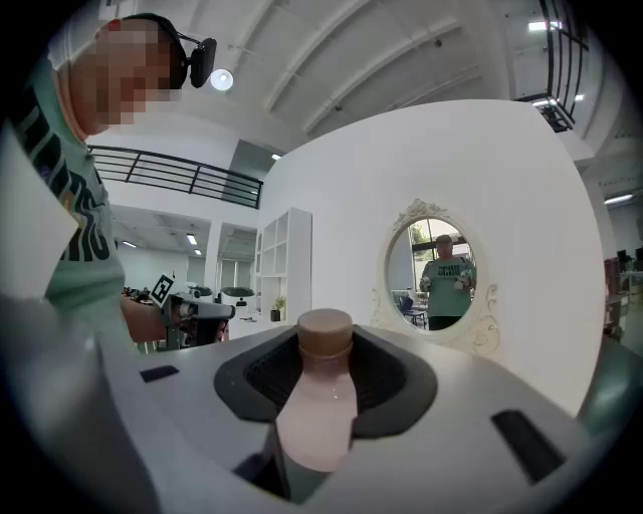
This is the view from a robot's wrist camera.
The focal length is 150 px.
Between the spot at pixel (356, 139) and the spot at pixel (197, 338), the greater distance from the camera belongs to the spot at pixel (356, 139).
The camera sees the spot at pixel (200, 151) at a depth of 104.8 in.
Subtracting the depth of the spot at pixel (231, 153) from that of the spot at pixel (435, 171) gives -101.8 in.
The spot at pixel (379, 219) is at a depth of 35.5 in.
